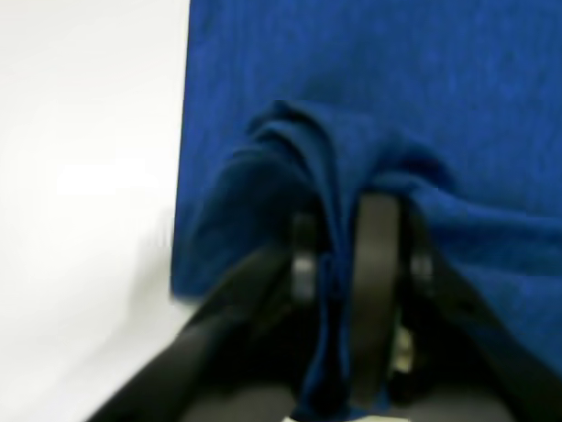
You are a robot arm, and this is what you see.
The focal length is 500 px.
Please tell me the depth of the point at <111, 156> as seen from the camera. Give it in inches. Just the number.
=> 7.6
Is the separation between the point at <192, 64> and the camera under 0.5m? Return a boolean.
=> true
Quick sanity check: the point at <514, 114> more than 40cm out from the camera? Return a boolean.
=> false
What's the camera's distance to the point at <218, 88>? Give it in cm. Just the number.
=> 20.3
